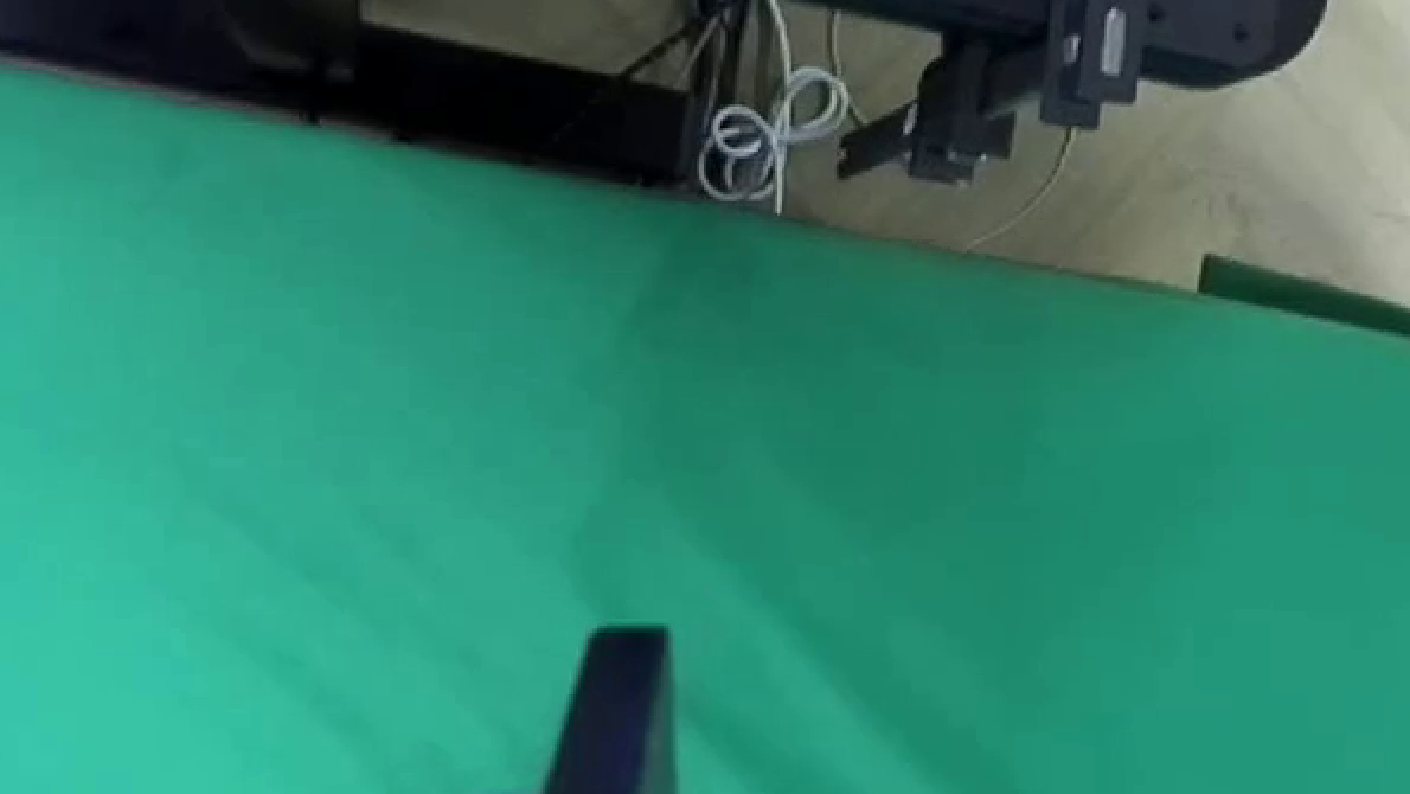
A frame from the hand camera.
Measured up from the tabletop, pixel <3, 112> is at 0.0 centimeters.
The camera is 64.5 centimeters above the tabletop.
